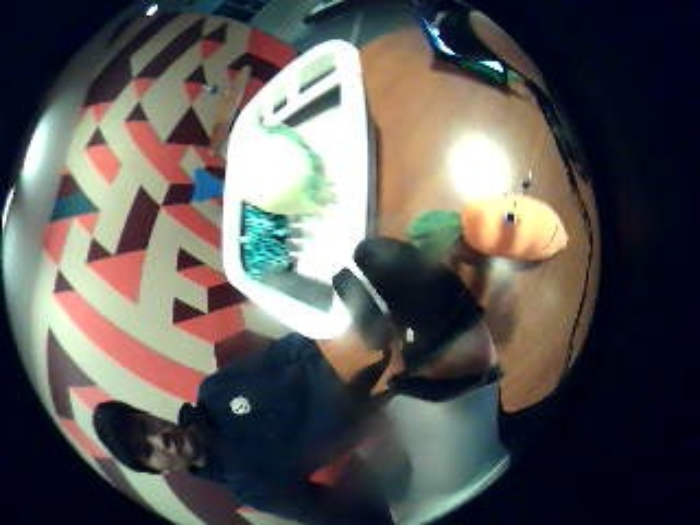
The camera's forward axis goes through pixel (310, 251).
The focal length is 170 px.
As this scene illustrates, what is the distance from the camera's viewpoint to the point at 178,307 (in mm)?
1035

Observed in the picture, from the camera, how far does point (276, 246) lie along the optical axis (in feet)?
0.907

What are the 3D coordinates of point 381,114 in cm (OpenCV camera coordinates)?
(11.1, -21.5, 20.7)

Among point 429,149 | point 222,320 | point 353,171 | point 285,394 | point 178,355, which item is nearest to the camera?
point 353,171

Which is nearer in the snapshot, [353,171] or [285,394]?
[353,171]

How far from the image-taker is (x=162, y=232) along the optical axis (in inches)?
51.66

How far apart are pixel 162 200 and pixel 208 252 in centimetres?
84.0

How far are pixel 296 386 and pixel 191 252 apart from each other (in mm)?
1550

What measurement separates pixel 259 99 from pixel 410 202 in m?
0.301

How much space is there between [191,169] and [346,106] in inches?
89.77

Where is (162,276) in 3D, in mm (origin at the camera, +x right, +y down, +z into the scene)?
(-1224, 213, 1109)

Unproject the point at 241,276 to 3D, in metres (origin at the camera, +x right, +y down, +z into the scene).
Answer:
(-0.136, 0.051, 0.319)

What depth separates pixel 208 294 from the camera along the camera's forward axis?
126.4 centimetres

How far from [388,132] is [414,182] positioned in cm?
9.1

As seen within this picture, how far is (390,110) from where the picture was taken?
0.644ft

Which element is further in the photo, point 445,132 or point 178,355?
point 178,355

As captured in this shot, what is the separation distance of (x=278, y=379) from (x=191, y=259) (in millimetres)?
1451

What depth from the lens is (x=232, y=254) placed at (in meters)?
0.338

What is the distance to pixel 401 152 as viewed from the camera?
197 millimetres

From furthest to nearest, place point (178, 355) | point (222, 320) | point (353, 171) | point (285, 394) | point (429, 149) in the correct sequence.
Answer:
point (222, 320), point (178, 355), point (285, 394), point (429, 149), point (353, 171)

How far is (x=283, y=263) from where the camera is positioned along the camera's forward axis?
0.282m

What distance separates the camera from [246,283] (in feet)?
0.968

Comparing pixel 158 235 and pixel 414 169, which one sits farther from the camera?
pixel 158 235
